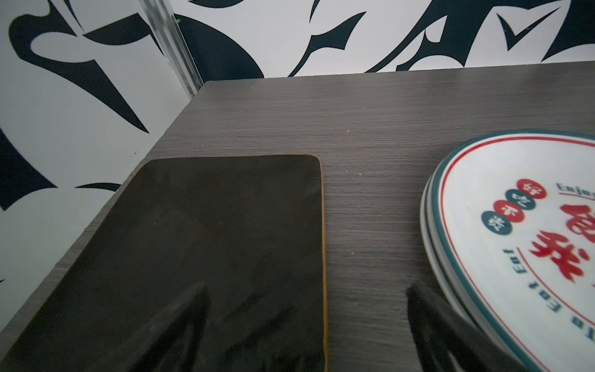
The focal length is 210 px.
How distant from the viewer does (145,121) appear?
36.1 cm

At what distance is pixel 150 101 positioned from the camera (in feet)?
1.214

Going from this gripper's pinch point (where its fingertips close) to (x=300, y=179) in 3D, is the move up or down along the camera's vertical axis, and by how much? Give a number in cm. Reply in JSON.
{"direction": "up", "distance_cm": 4.9}

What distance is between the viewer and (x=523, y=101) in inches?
10.94

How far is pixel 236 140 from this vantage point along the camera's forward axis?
289 mm

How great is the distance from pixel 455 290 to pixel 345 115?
23.3cm

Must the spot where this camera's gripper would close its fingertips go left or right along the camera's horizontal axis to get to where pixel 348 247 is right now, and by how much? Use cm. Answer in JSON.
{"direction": "right", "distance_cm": 3.7}

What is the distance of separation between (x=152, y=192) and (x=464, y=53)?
52.0 centimetres

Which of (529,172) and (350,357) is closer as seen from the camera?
(350,357)

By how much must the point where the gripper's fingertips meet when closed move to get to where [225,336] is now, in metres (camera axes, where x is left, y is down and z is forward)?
(0.050, 0.043, 0.038)

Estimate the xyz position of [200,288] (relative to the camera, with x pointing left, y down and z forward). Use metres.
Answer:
(0.048, 0.047, 0.095)

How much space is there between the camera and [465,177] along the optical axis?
0.170 meters

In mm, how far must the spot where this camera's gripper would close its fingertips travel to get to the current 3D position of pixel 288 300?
53

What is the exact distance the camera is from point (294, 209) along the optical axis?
0.600 feet

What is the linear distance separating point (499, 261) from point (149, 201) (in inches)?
11.41

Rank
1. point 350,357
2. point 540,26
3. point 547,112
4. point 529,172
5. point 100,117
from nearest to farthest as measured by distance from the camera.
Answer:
point 350,357 < point 529,172 < point 547,112 < point 100,117 < point 540,26

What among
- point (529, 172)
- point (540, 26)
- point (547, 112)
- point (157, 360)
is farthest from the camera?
point (540, 26)

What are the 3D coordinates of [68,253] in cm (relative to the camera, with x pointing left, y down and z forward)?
(22.7, 6.8, 19.9)

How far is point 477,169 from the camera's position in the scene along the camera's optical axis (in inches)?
6.93

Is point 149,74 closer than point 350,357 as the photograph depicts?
No

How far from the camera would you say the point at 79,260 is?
171mm

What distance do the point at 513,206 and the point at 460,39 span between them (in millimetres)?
335

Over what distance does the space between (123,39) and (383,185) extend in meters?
0.431

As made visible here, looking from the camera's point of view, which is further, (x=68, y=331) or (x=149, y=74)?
(x=149, y=74)

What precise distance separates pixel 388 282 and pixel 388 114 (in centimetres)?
21.3

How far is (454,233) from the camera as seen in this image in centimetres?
14.0

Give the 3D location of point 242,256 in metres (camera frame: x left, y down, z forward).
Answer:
(0.049, 0.058, 0.163)
